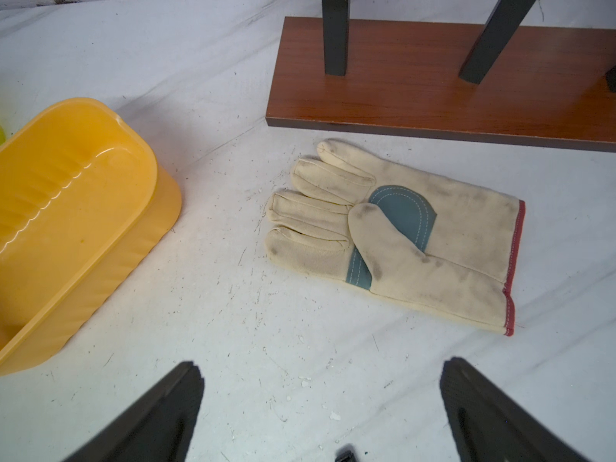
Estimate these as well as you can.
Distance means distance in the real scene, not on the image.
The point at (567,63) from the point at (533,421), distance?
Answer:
approx. 39.4 cm
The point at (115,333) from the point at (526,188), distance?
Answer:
approx. 44.8 cm
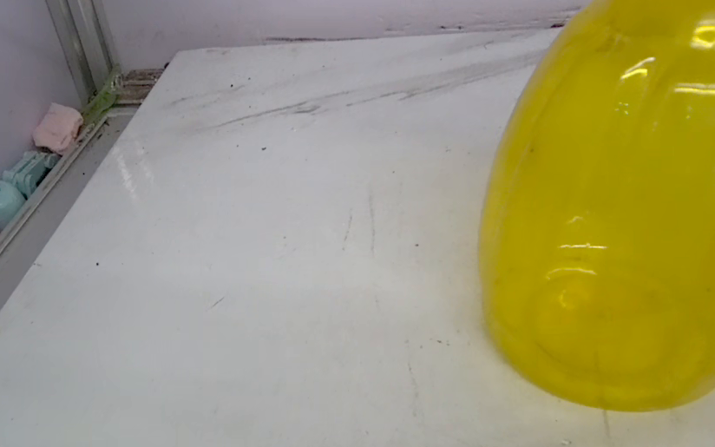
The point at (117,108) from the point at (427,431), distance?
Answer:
approx. 33.5 cm
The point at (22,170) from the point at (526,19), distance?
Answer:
approx. 34.5 cm
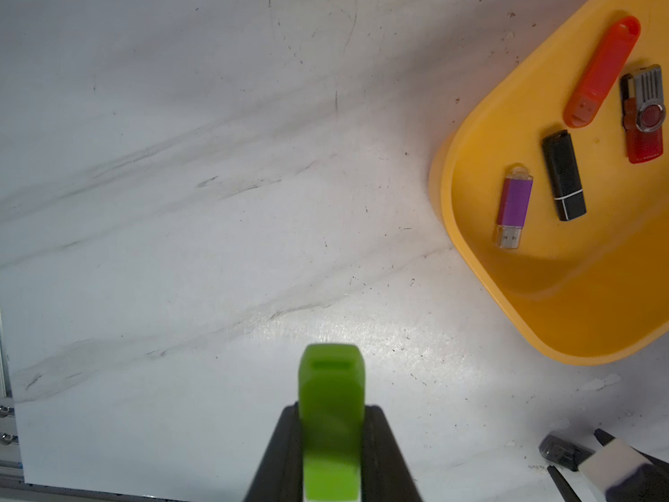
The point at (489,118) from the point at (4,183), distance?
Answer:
approx. 35.1 cm
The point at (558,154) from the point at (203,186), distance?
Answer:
approx. 24.8 cm
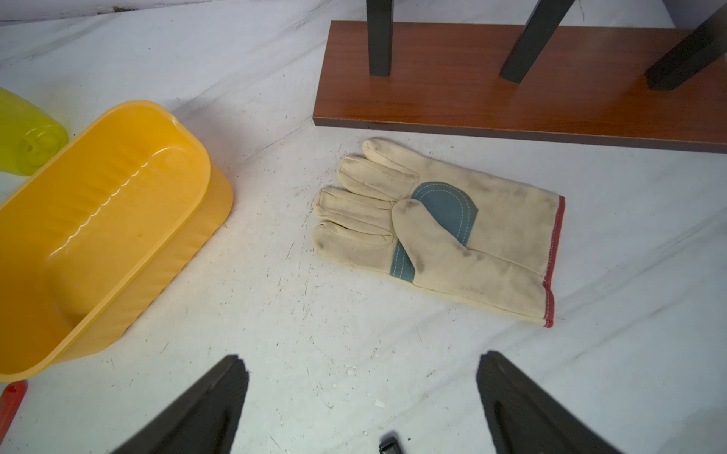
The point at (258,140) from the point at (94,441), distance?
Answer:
approx. 32.9 cm
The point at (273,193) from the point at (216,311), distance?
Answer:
approx. 13.4 cm
